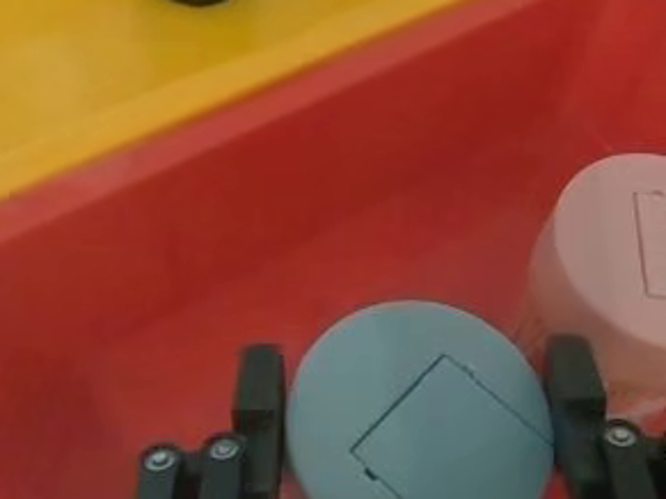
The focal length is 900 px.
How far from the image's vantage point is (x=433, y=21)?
9.42 inches

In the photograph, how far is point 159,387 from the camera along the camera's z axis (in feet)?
0.815

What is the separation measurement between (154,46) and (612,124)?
161mm

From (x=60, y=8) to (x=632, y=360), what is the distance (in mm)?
236

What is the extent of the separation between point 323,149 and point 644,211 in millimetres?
86

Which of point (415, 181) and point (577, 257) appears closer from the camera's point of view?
point (577, 257)

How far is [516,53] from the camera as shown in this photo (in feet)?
0.863

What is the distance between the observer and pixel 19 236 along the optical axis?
0.638ft

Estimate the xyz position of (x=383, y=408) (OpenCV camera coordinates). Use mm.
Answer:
(9, 29, 168)

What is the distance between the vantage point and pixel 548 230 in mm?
195

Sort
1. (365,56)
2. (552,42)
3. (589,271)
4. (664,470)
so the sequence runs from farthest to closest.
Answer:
1. (552,42)
2. (365,56)
3. (589,271)
4. (664,470)

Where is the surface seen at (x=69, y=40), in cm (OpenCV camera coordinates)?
(-9.2, -7.4, 31.4)

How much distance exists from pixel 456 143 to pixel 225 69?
0.089 meters

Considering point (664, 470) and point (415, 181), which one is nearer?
point (664, 470)

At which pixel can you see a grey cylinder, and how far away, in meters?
(417, 429), 0.166 meters

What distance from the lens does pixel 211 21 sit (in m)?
0.324

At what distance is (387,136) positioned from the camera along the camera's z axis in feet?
0.837

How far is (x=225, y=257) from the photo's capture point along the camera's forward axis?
252 mm
